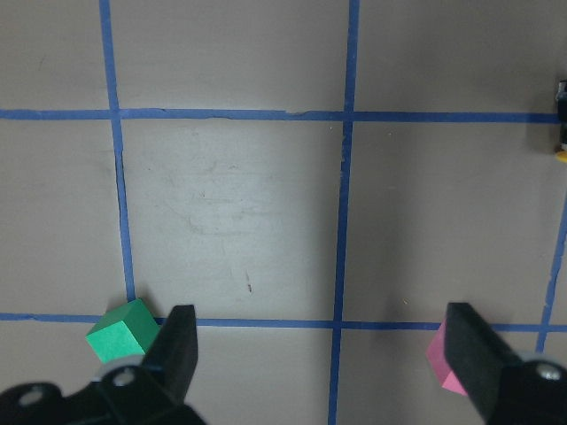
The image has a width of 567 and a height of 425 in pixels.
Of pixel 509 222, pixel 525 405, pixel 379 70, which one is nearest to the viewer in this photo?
pixel 525 405

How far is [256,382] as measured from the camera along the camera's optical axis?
0.508 metres

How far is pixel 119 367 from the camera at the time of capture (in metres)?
0.101

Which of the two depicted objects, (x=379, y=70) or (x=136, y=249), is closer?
(x=379, y=70)

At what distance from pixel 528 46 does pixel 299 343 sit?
0.396 meters

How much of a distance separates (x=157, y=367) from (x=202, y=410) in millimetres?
469

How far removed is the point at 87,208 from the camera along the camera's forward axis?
453 mm

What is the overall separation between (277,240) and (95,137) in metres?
0.220

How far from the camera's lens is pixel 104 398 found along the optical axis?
0.092 m

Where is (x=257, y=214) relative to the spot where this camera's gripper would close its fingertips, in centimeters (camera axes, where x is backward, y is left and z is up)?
(-29.2, 4.8, 3.5)

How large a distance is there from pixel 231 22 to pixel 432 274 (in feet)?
1.112

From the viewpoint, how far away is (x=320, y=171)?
17.18 inches

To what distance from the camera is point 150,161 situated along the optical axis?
1.435ft

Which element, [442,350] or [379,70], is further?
[442,350]

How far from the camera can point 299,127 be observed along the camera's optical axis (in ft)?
1.395

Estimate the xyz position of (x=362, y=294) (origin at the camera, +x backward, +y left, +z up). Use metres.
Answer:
(-0.473, -0.082, -0.095)

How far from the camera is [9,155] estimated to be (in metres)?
0.438

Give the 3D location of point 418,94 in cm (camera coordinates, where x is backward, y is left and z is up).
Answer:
(-41.4, -12.8, 11.7)

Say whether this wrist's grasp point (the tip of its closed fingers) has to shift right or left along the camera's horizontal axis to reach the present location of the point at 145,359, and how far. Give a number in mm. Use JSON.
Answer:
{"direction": "left", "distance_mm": 50}

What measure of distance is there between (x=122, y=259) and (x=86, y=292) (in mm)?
63

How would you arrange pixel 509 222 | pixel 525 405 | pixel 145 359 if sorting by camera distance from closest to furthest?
pixel 525 405 → pixel 145 359 → pixel 509 222

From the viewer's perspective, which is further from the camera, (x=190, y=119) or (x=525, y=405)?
(x=190, y=119)

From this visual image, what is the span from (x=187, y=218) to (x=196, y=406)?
24.7 centimetres

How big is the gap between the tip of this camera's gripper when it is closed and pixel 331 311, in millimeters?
332

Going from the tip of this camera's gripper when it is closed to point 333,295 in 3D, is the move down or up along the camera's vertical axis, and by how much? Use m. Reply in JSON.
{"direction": "down", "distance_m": 0.058}

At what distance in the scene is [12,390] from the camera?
92 millimetres

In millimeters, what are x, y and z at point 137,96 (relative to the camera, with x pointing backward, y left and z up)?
(-420, 155, 117)
